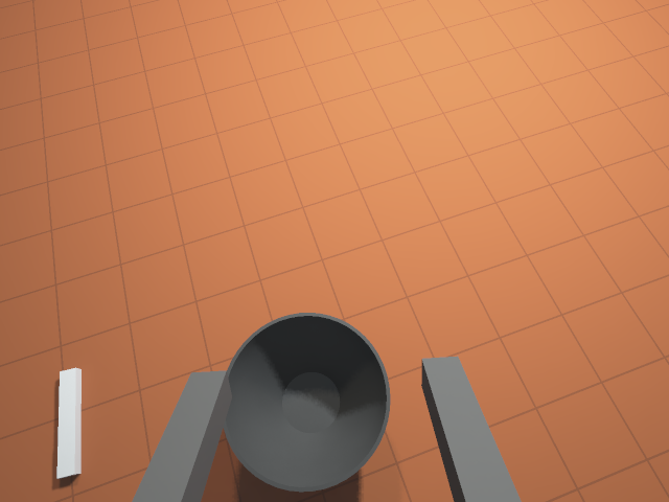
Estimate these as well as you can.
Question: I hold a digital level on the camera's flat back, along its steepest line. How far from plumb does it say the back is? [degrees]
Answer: 66 degrees

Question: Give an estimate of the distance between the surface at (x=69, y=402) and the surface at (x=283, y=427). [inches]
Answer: 5.2 in

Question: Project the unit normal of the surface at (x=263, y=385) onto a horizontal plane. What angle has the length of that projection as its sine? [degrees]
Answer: 54 degrees

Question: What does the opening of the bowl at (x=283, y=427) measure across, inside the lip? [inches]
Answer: 3.3 in

